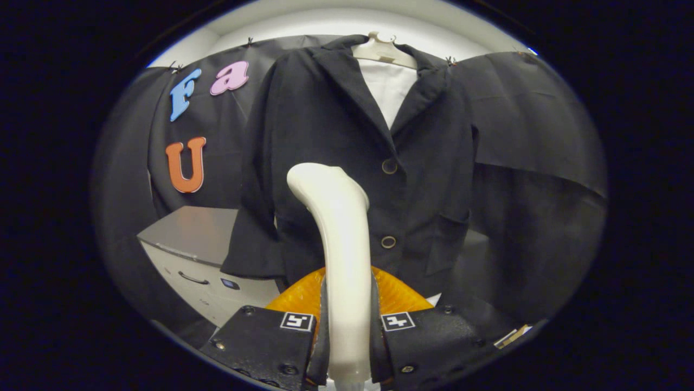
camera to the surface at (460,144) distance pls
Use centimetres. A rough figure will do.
Maybe 27 centimetres.
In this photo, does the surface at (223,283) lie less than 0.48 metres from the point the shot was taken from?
yes
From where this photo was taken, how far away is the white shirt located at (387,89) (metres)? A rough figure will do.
The depth is 0.23 metres.
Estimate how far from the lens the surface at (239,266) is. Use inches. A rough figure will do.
The surface at (239,266) sits about 8 inches away.
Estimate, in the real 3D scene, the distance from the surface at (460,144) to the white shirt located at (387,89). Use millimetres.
It comes to 173 millimetres.
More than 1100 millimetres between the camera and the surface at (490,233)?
no
